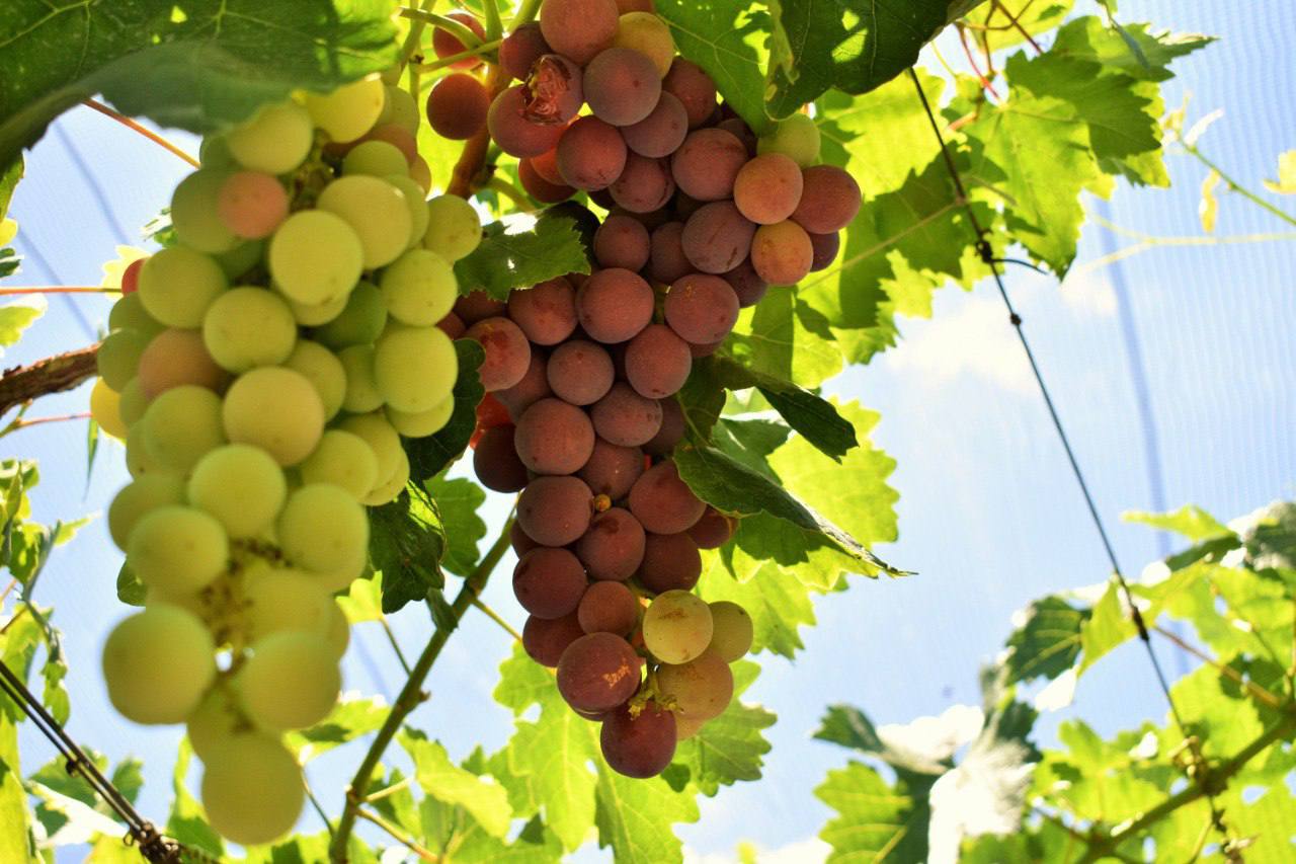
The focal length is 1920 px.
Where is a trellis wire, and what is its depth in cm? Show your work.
Pixel: (1073, 461)
Edge pixels: (912, 72), (1223, 835)
Size in the image = √((1223 - 912)² + (835 - 72)²) = 824 px
Real size ≈ 31.1 cm
Distance = focal length × real size / size in the image = 1920 × 31.1 / 824 = 72.5 cm
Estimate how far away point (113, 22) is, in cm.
47.5
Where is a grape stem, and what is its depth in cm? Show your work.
Pixel: (412, 694)
Edge pixels: (329, 858), (510, 518)
Size in the image = √((510 - 329)² + (858 - 518)²) = 385 px
Real size ≈ 13.2 cm
Distance = focal length × real size / size in the image = 1920 × 13.2 / 385 = 65.8 cm
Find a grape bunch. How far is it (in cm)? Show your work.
Pixel: (272, 424)
Edge pixels: (211, 818), (345, 87)
Size in the image = √((345 - 211)² + (818 - 87)²) = 743 px
Real size ≈ 15.7 cm
Distance = focal length × real size / size in the image = 1920 × 15.7 / 743 = 40.6 cm
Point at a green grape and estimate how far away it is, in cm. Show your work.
Pixel: (158, 664)
Edge pixels: (134, 720), (184, 610)
Size in the image = √((184 - 134)² + (720 - 610)²) = 121 px
Real size ≈ 2.3 cm
Distance = focal length × real size / size in the image = 1920 × 2.3 / 121 = 36.5 cm
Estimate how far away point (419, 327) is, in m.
0.433
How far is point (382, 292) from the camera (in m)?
0.432
